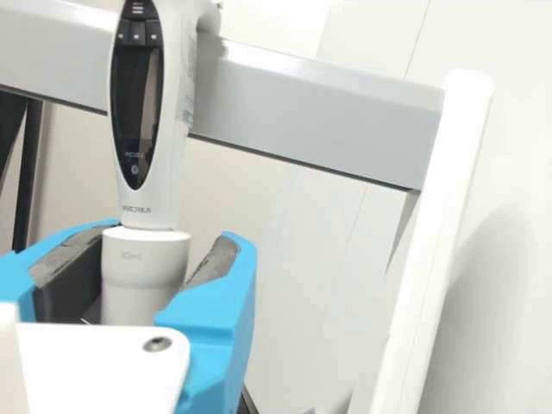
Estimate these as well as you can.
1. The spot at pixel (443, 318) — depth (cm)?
It's roughly 24.7 centimeters from the lens.
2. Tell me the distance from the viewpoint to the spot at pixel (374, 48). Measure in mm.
343 millimeters.
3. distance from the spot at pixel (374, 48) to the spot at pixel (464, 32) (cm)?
I'd say 9.6 centimeters.
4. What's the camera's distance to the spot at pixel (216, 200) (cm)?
Its depth is about 101.7 centimeters.
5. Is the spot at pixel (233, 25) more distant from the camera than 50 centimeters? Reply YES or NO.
YES
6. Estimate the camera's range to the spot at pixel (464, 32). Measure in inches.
Estimated at 10.2 inches.
